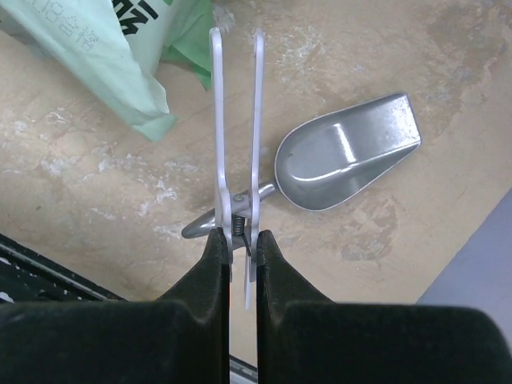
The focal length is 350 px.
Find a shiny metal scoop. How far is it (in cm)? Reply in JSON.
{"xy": [348, 154], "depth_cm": 34.1}
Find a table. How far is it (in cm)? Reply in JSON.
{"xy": [420, 52], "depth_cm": 32.9}
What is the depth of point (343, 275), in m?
0.38
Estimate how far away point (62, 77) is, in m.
0.31
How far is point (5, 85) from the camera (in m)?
0.30
